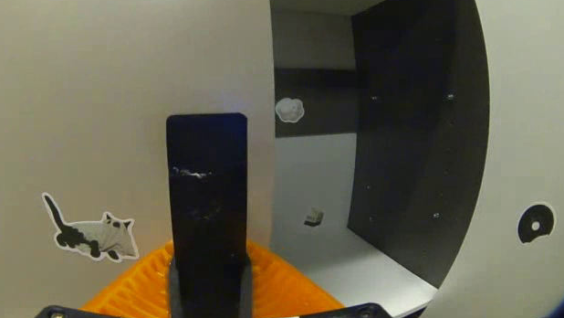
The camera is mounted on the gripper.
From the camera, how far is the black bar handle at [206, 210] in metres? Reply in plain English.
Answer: The estimated depth of the black bar handle at [206, 210] from the camera is 0.109 meters.
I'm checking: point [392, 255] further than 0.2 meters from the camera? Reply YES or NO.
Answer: YES
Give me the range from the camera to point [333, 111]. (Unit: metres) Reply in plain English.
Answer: Relative to the camera, point [333, 111] sits at a depth of 0.488 meters.
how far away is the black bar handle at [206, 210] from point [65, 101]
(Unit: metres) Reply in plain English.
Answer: The estimated distance from the black bar handle at [206, 210] to point [65, 101] is 0.092 meters.
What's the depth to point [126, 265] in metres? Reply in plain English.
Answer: The depth of point [126, 265] is 0.140 meters.
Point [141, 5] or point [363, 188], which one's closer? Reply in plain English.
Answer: Looking at point [363, 188] and point [141, 5], what sits nearer the lens is point [141, 5].
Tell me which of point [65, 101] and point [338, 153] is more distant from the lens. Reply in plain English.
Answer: Comparing point [65, 101] with point [338, 153], the object at greater depth is point [338, 153].
